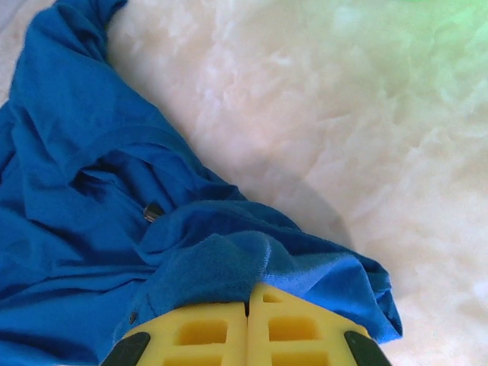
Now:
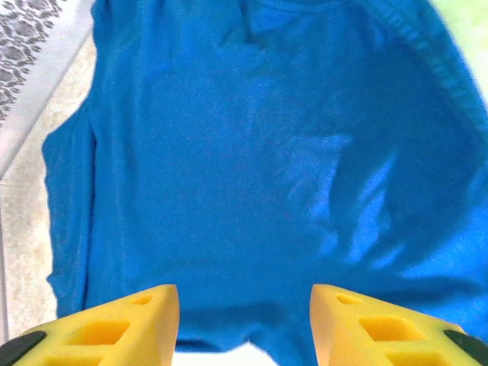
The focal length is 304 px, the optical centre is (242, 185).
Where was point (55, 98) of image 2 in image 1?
out of view
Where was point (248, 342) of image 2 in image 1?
out of view
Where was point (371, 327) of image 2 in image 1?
on the gripper
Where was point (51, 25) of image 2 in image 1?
out of view
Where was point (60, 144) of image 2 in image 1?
out of view
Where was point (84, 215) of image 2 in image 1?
out of view
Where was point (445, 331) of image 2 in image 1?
on the gripper
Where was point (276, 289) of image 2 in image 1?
hidden
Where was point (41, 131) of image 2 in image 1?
out of view
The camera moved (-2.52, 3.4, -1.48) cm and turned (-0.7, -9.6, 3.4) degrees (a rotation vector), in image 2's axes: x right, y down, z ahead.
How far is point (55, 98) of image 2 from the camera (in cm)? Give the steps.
In image 1: out of view, so can't triangulate
Estimated depth ~ 58.5 cm
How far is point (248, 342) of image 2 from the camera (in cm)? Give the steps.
In image 1: out of view, so can't triangulate
Estimated depth ~ 26.0 cm
